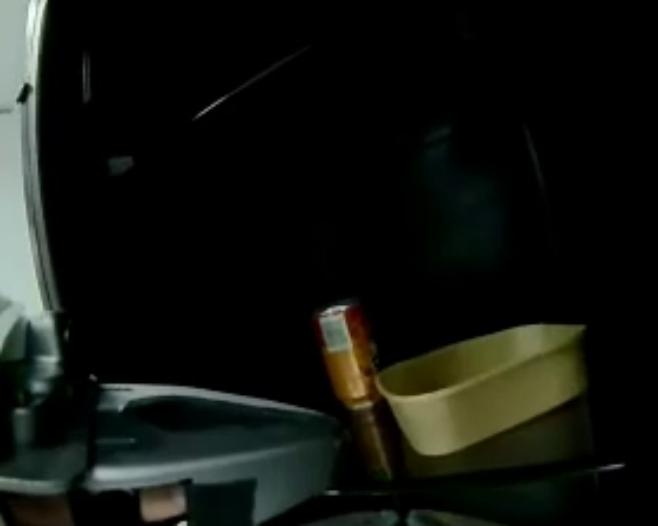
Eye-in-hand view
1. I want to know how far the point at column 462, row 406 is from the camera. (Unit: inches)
7.7 in, roughly.
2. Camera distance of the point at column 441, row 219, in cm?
Its depth is about 39.1 cm.
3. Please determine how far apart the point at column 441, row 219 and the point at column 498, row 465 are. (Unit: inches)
Roughly 11.0 in in a straight line.
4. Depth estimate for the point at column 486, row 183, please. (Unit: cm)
Maybe 36.5 cm.
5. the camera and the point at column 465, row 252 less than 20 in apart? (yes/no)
yes
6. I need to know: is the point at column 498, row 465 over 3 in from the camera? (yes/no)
yes
